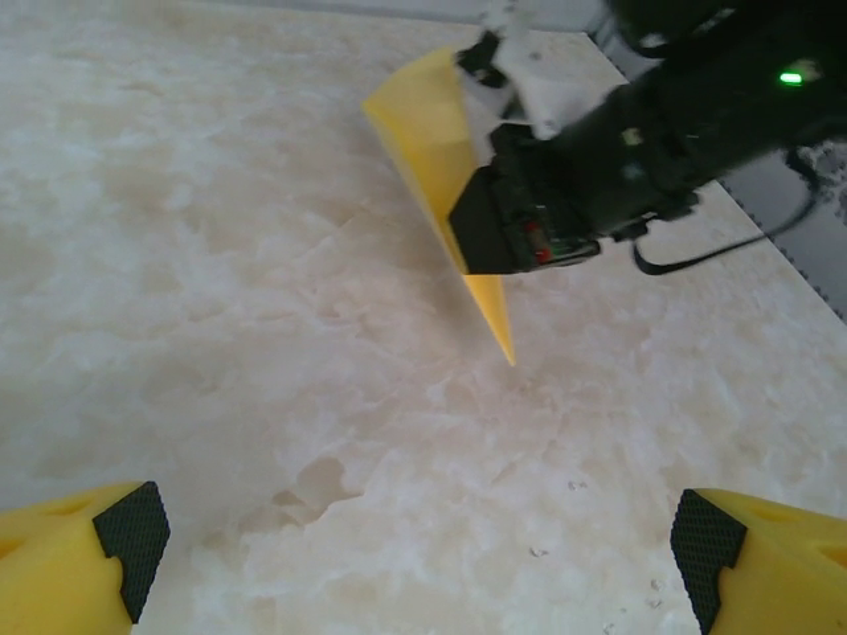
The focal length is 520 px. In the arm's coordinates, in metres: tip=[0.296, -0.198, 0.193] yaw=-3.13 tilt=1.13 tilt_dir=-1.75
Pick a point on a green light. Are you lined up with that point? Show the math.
Green light: pixel (789, 78)
Spot straight below the gripper: (268, 622)
Offset right in the picture ~ 0.118 m
Offset up in the picture ~ 0.146 m
Picture right, in the arm's axes = (cos(yaw), sin(yaw)) = (cos(-3.13), sin(-3.13)) = (-1.000, -0.012)
Picture up, in the arm's axes = (-sin(yaw), cos(yaw)) = (0.012, -1.000)
Move = offset right * picture right + offset up * picture up = 0.118 * (-1.000, -0.012) + 0.146 * (0.012, -1.000) = (-0.116, -0.147) m
Goal = tip + move = (0.296, -0.198) + (-0.116, -0.147) = (0.180, -0.345) m
Distance to move = sqrt((-0.116)**2 + (-0.147)**2) = 0.187 m
Lined up (within 0.02 m)? 0.187 >= 0.02, so no
